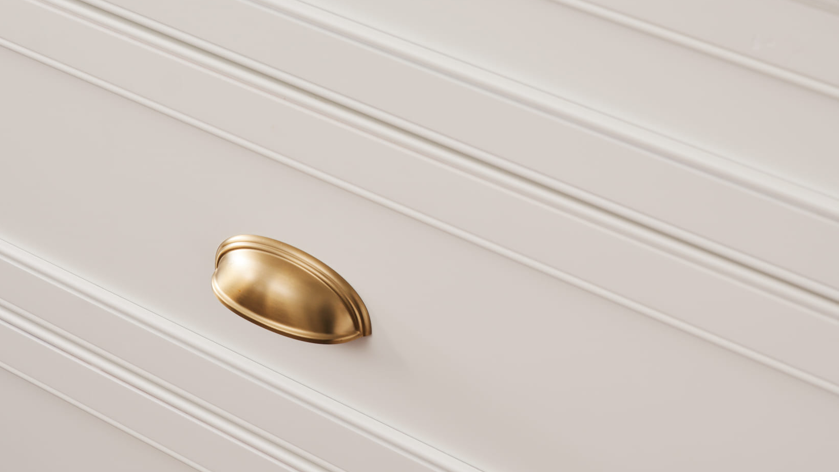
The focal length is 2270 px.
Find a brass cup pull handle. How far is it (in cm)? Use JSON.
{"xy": [287, 291], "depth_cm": 133.1}
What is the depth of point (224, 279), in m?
1.357
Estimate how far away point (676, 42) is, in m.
1.121
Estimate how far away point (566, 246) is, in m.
1.201
